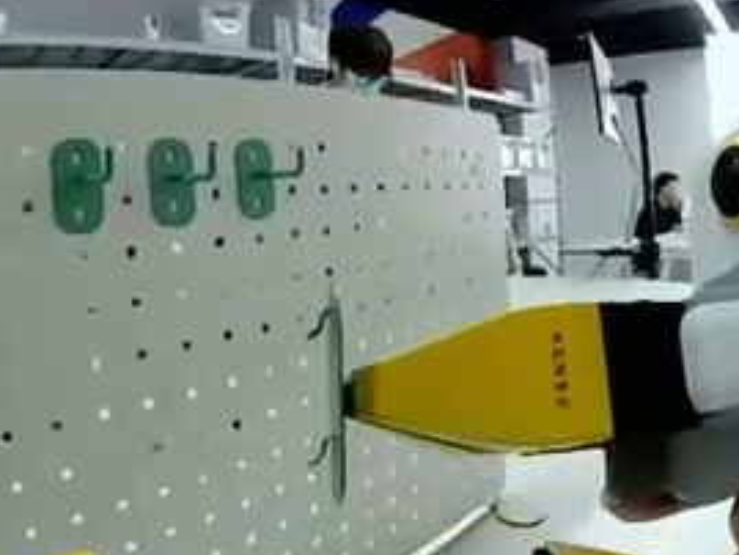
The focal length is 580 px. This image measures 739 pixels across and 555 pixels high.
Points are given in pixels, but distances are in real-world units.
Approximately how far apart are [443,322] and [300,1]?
275.0 centimetres

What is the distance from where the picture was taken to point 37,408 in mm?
232

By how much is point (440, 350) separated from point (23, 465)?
22.3cm

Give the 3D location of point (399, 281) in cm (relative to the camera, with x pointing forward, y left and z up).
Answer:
(41.4, -2.1, -0.3)

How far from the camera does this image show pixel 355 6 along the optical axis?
373.8 cm

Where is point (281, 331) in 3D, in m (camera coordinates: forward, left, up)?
(0.338, 0.051, -0.031)

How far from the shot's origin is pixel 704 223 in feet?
0.573

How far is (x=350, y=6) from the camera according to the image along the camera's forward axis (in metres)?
3.707

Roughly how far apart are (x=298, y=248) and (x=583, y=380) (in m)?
0.257

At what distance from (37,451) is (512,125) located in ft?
15.540

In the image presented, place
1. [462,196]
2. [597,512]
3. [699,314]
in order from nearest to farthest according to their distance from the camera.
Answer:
1. [699,314]
2. [462,196]
3. [597,512]

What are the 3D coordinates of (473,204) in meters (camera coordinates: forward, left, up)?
(0.482, -0.088, 0.061)

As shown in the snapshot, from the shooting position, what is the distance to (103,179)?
0.252 metres

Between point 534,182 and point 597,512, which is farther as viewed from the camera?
point 534,182

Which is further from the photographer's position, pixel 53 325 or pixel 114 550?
pixel 114 550

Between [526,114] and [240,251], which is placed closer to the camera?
[240,251]

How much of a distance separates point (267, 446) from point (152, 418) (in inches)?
3.17

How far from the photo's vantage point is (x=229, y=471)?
31.3 centimetres

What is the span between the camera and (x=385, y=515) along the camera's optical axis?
419 millimetres

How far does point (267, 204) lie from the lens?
325 mm

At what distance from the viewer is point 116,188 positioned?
0.259m

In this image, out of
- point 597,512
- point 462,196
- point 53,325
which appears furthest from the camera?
point 597,512

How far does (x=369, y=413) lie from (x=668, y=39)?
604.6 cm
